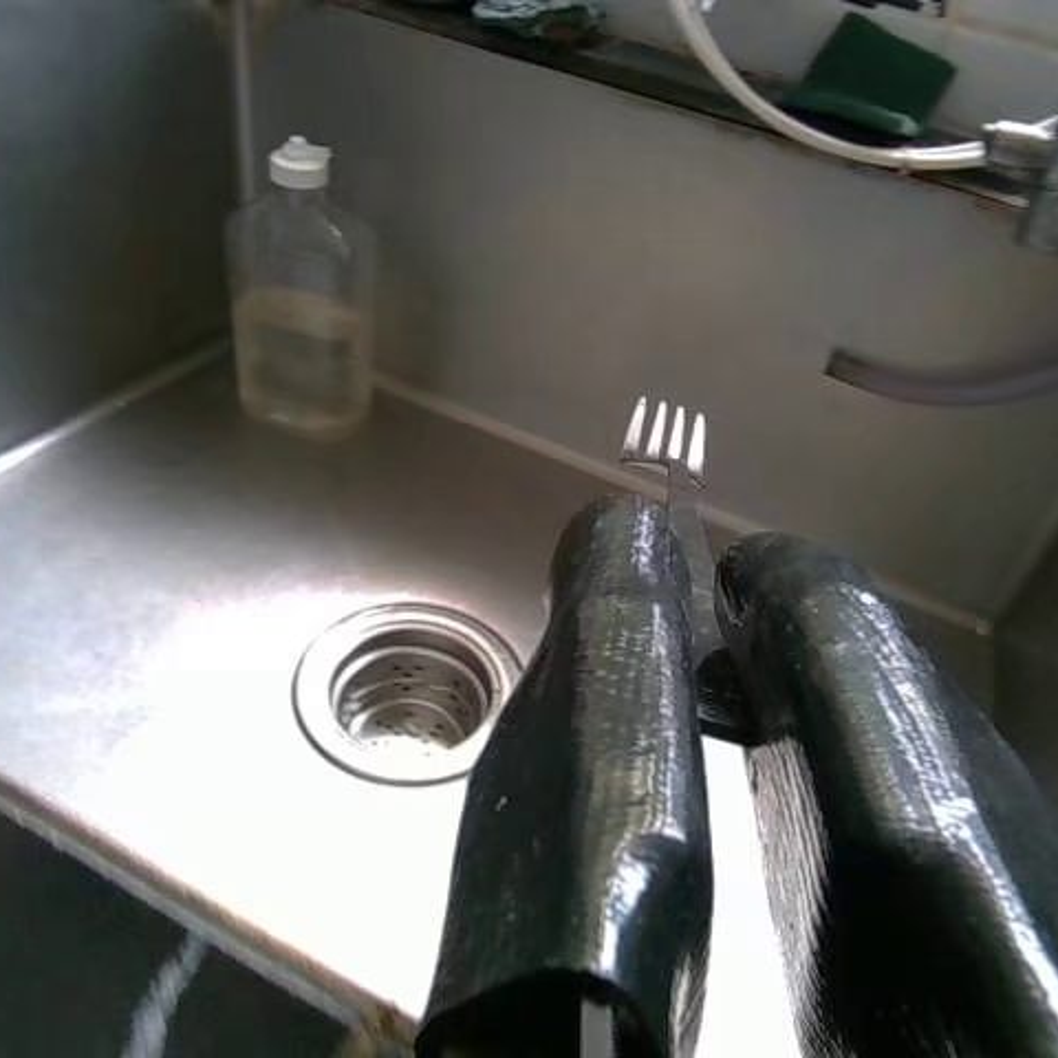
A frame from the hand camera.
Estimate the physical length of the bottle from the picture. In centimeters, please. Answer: I'd put the bottle at 16.8 cm.
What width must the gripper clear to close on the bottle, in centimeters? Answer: Close to 8.0 cm.
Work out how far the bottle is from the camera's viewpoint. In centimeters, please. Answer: Looks like 47.8 cm.
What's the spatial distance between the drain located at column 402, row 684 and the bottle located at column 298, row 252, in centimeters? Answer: They're about 23.9 cm apart.
